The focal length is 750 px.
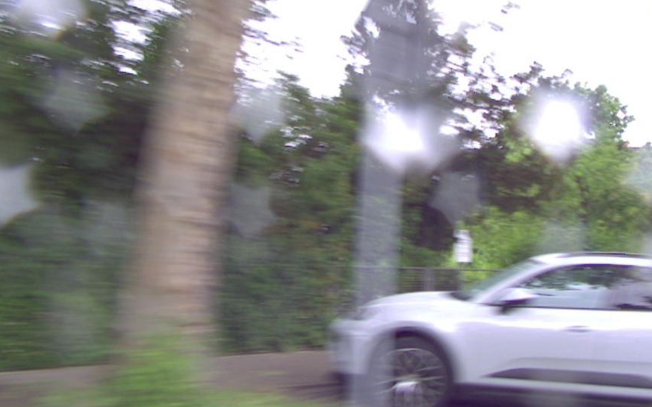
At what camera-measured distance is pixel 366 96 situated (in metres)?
3.62

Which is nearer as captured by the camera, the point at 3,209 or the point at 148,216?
the point at 148,216

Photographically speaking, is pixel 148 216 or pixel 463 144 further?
pixel 463 144

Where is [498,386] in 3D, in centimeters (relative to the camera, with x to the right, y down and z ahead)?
(159, 162, 680)

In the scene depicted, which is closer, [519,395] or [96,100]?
[519,395]

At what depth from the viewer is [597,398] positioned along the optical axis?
6.60 metres

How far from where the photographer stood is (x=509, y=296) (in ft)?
22.3

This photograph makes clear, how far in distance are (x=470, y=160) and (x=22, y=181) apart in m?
8.50

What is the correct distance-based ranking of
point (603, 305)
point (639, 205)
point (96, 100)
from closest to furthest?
point (603, 305)
point (96, 100)
point (639, 205)

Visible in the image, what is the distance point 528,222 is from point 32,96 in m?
12.1

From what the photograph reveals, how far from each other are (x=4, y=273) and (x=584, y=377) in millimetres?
6205

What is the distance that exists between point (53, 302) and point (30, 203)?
3.67 feet

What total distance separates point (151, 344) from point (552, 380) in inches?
142

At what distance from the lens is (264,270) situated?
10.5 m

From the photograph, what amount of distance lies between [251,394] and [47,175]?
156 inches

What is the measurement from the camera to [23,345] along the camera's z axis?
8.45 metres

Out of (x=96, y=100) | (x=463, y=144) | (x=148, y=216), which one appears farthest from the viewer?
(x=463, y=144)

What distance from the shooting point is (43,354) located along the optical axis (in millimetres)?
8536

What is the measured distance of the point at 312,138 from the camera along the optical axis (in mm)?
14242

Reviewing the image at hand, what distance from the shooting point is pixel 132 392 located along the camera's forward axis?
17.6 ft

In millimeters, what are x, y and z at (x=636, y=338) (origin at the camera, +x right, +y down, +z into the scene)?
(2751, 1154, 6595)

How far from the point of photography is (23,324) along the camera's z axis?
27.8 feet

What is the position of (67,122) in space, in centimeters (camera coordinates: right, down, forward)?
(-349, -104, 1029)
